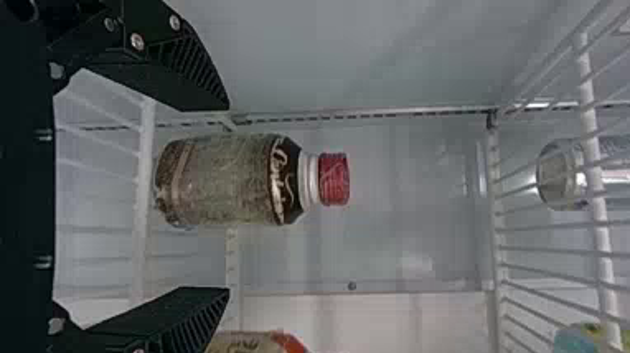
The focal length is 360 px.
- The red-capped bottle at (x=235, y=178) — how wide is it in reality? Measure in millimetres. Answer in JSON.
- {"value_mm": 59}
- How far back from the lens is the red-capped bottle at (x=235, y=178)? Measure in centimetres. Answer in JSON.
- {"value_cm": 23.0}
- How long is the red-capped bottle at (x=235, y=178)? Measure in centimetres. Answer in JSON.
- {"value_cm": 12.8}
